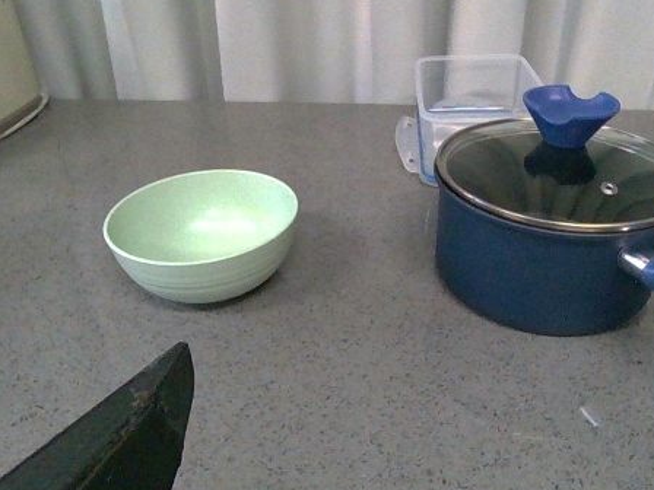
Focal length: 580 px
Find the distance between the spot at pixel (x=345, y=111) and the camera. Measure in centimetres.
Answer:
About 74.3 centimetres.
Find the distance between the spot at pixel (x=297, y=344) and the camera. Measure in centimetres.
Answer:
About 37.9 centimetres.
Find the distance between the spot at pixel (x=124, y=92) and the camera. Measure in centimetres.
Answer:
About 80.9 centimetres.
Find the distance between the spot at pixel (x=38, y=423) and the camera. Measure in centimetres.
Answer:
About 33.7 centimetres.
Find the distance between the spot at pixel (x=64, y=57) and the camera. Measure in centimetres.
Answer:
About 78.9 centimetres.
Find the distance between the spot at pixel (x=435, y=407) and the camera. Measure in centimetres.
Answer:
About 32.7 centimetres.
